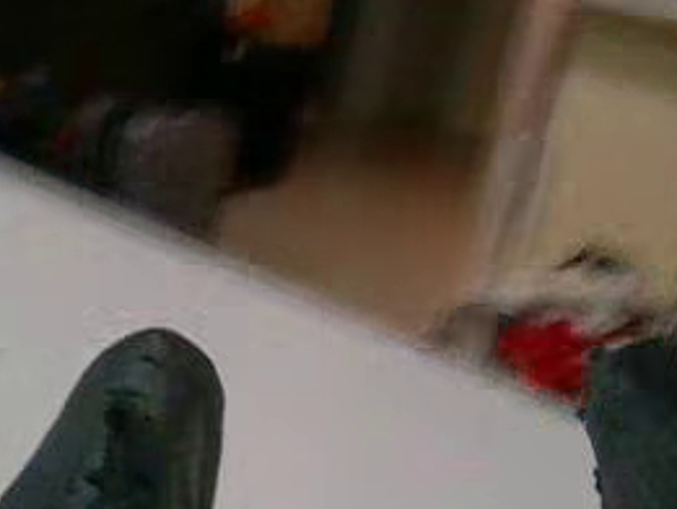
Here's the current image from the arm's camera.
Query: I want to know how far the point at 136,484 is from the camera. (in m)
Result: Its depth is about 0.071 m.
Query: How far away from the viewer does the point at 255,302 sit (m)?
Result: About 0.762 m.
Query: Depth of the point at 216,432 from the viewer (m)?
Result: It's roughly 0.093 m from the lens.
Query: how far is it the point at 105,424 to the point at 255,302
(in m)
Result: Roughly 0.690 m.
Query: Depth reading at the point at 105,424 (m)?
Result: I'd say 0.075 m.
